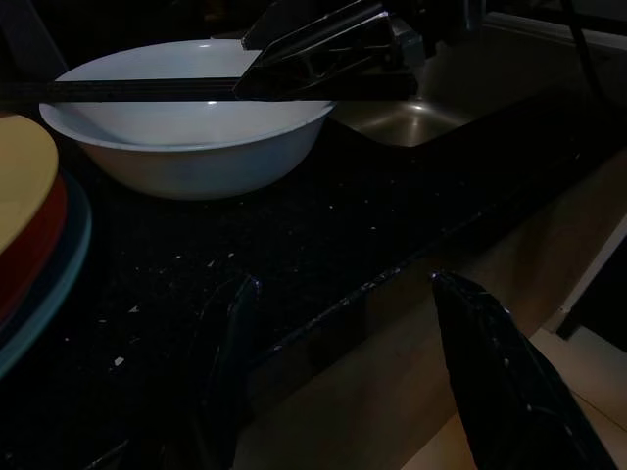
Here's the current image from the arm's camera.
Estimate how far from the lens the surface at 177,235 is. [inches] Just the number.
7.6

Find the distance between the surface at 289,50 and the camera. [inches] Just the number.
6.5

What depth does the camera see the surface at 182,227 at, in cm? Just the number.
19.8

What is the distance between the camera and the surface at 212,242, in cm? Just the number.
19.0

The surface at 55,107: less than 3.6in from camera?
no

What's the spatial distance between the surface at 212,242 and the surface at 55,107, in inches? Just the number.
4.3

